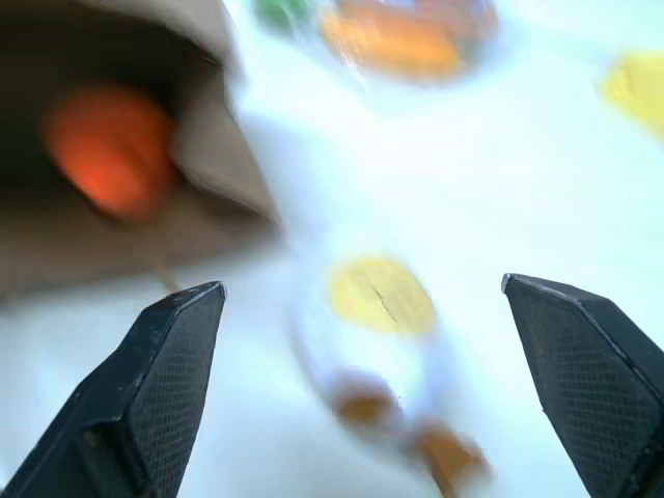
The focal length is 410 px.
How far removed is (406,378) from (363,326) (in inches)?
0.99

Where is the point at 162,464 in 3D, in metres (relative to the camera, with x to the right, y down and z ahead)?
(-0.026, 0.035, 0.065)

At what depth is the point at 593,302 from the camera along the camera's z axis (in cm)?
7.4

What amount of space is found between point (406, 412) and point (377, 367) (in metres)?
0.019

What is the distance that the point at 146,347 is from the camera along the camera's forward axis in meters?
0.067

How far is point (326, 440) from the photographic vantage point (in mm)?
169

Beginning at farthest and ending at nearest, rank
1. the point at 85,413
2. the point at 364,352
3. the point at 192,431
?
the point at 364,352 → the point at 192,431 → the point at 85,413

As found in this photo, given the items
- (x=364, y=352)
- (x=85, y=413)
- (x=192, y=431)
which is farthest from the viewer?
(x=364, y=352)

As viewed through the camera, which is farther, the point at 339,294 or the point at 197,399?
the point at 339,294

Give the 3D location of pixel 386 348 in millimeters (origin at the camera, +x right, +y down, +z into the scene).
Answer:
(23, 39, 157)

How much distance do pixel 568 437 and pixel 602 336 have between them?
0.024 m

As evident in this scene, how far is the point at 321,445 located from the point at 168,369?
4.65 inches

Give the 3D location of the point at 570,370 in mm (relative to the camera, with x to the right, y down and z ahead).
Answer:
(46, 23, 76)

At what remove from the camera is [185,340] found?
77mm

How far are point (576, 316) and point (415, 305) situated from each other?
0.100 m

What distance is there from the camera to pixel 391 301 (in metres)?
0.171

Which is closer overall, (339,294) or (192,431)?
(192,431)

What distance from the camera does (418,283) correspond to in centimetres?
18.3

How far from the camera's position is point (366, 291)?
17.3 centimetres

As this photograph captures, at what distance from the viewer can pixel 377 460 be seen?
16.5 centimetres

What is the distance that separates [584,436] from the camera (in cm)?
7.2

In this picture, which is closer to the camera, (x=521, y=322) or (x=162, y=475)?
(x=162, y=475)

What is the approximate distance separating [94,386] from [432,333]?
5.23 inches
